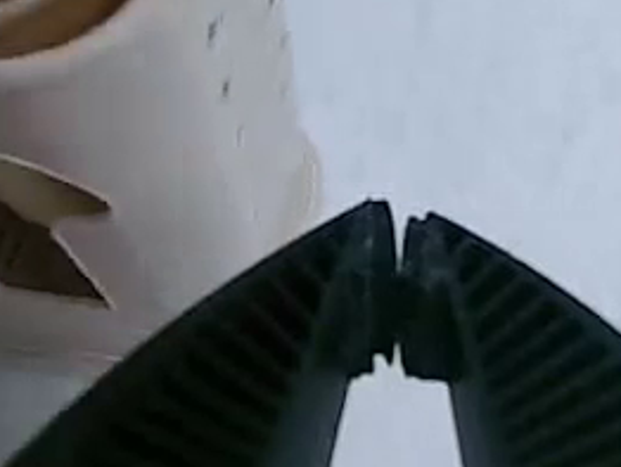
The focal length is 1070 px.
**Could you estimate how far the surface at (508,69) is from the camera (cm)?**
30.8

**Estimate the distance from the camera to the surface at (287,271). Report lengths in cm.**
12.5

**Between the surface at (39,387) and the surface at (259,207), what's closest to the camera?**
surface at (259,207)

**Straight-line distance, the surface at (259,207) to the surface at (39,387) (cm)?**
8.9

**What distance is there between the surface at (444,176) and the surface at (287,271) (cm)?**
17.6

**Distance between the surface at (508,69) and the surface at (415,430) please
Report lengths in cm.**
10.8

